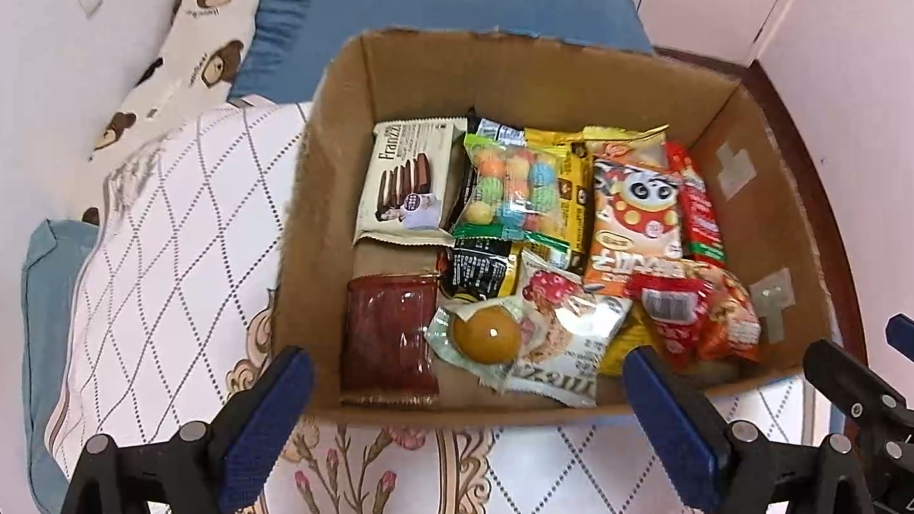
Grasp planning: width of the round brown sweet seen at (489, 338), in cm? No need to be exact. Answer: Looks like 4 cm.
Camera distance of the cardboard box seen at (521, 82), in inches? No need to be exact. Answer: It's about 12 in away.
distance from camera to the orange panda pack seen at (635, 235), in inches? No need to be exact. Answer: It's about 10 in away.
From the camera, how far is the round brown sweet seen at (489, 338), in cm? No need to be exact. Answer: Its depth is about 23 cm.
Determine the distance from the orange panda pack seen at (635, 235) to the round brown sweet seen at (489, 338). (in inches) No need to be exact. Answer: It's about 5 in.
